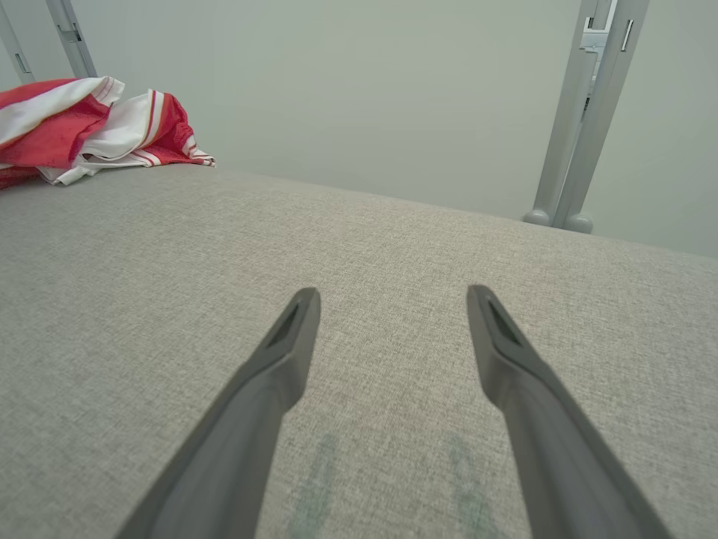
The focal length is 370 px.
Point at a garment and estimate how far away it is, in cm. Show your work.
Location: (55, 129)
Opposite edges: (38, 82), (56, 183)
Size in the image = sqrt((56 - 38)^2 + (183 - 82)^2) = 103 px
Actual size ≈ 9.8 cm
Distance from the camera = focal length * actual size / size in the image = 370 * 9.8 / 103 = 35.2 cm
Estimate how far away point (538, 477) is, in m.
0.063
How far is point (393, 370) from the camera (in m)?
0.157
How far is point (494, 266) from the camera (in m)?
0.226
